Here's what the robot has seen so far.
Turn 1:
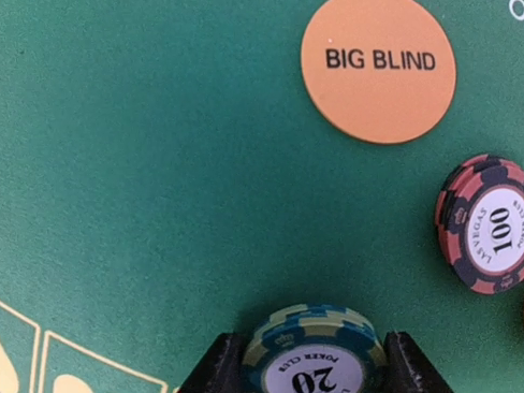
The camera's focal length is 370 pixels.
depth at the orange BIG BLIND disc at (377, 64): 4 inches
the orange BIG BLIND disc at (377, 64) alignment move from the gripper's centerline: right by 1 inch and up by 3 inches
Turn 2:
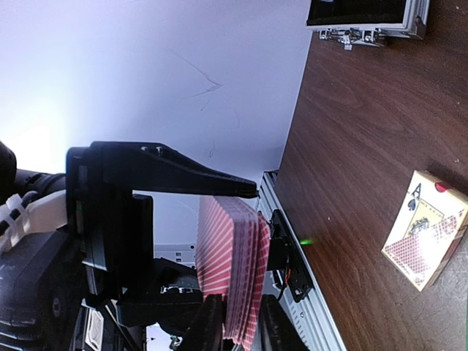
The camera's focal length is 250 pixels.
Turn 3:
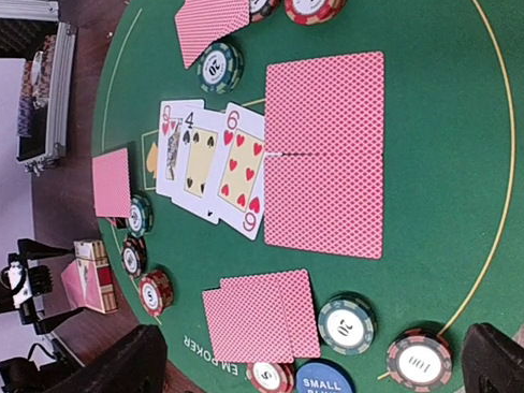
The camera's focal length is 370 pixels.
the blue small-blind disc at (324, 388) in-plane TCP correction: right by 0 inches and down by 6 inches
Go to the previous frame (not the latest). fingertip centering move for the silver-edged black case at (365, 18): right by 5 inches and up by 6 inches
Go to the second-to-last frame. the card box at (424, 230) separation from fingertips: 7 inches
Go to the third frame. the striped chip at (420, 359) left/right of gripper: right
